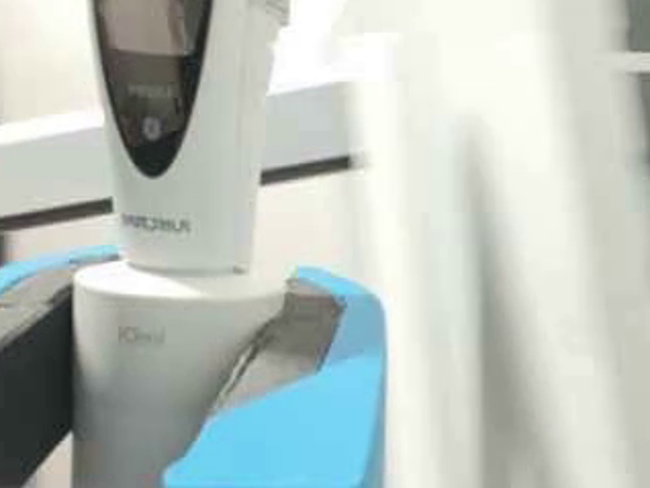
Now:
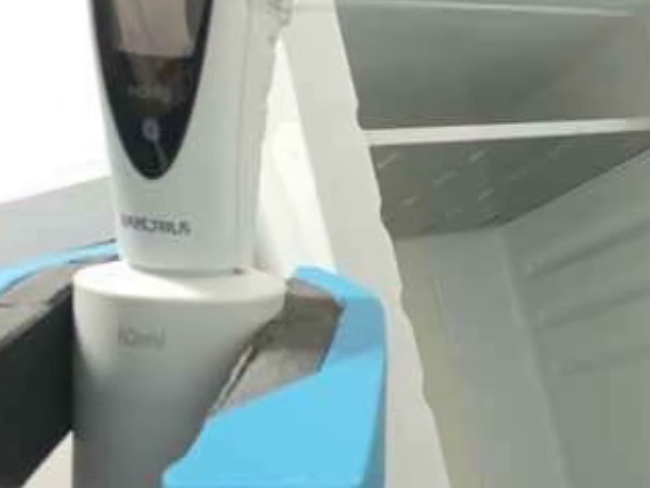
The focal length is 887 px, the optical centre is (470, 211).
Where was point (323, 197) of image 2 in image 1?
[569, 134]
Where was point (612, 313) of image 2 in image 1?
out of view
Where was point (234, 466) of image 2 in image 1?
on the gripper
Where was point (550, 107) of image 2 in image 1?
out of view
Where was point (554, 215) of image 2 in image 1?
out of view
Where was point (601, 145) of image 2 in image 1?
out of view
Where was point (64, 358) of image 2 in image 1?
on the gripper
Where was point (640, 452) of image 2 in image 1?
out of view
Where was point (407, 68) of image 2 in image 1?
out of view
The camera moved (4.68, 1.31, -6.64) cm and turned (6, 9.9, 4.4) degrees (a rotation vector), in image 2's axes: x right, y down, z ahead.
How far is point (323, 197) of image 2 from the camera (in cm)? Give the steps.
Match in image 1: (569, 134)
Lens distortion: small
Without the rotation = (569, 134) rotated by (-6, -9.9, -4.4) degrees = (413, 226)
Disparity in x = 413 − 323 = 90 px
Pixels from centre = 413 − 470 = -57 px
Depth = (focal length × move right − pixels from centre × move ahead) / disparity = (887 × 4.68 − (-57) × (-6.64)) / 90 = (4151.16 − 378.48) / 90 = 3772.68 / 90 = 41.9 cm
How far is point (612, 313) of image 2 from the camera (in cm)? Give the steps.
Match in image 1: out of view, so can't triangulate
Depth ≈ 67.6 cm
